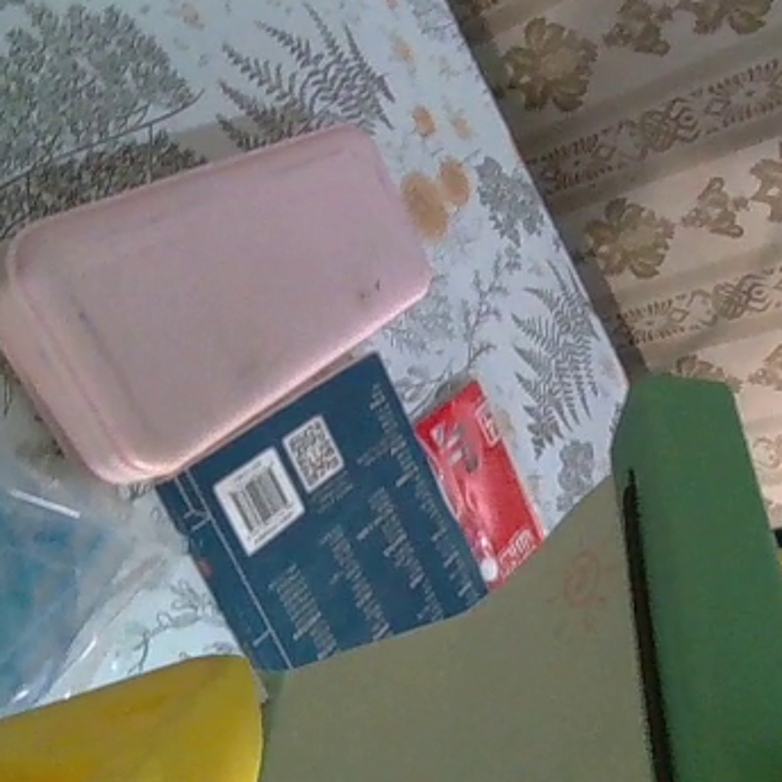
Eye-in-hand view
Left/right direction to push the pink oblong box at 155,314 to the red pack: right.
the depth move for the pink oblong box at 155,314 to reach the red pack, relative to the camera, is farther
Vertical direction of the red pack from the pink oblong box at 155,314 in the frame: down
